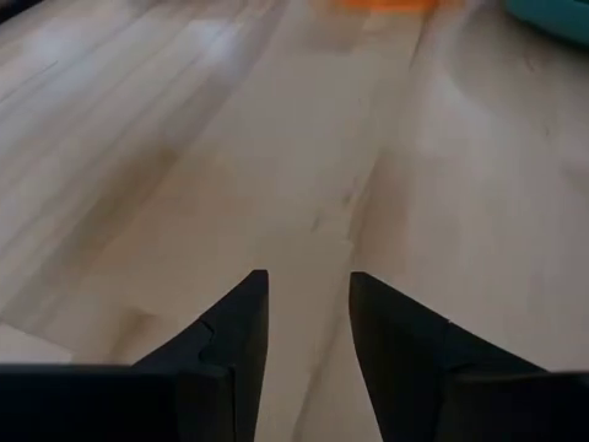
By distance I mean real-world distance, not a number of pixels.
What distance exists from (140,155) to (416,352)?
21.1 centimetres

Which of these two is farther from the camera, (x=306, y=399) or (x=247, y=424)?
(x=306, y=399)

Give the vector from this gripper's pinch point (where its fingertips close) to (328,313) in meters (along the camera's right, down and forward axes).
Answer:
(0.008, 0.018, 0.055)

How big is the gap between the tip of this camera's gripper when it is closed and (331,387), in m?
0.054

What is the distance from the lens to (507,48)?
0.303m

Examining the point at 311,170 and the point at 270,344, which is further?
the point at 311,170

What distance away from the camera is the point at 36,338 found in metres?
0.159

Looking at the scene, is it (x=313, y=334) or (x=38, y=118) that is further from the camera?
(x=38, y=118)

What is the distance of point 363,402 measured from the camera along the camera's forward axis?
14.1cm

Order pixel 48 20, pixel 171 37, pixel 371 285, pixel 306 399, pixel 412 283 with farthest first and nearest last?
pixel 48 20, pixel 171 37, pixel 412 283, pixel 306 399, pixel 371 285

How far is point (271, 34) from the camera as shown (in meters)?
0.333

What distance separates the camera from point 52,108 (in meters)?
0.271

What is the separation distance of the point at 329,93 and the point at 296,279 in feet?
0.488

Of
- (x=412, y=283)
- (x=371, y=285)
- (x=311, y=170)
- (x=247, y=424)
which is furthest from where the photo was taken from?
(x=311, y=170)

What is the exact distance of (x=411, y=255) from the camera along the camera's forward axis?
182 mm

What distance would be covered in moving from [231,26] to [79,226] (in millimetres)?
234

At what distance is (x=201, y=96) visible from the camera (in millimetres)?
274

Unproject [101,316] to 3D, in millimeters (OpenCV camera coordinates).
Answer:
(-83, 41, 166)

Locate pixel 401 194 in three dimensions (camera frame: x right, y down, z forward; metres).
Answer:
(0.055, -0.014, 0.207)

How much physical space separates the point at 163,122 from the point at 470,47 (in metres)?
0.233

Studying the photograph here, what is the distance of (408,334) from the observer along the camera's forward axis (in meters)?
0.071

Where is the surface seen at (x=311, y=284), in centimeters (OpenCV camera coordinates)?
(0.7, 2.8, 17.4)

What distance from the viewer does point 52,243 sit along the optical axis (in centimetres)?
19.2

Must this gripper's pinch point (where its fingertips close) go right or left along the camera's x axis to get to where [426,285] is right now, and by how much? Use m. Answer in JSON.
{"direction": "right", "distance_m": 0.050}

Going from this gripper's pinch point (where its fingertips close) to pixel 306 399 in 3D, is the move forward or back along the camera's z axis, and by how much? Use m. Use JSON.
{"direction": "forward", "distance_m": 0.033}

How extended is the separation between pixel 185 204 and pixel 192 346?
152mm

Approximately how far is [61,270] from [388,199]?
0.163 meters
